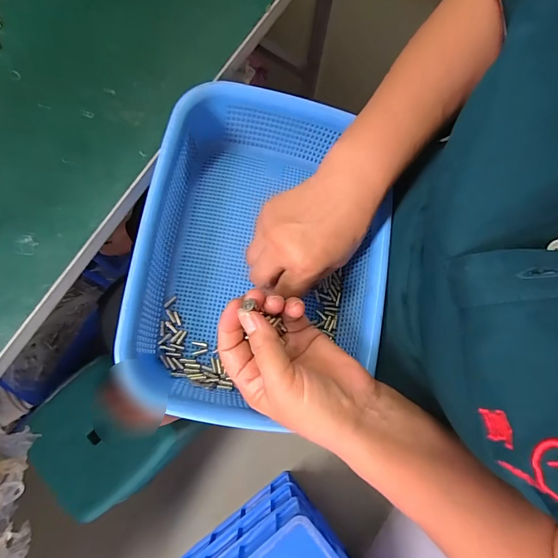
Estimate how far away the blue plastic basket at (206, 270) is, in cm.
34.2
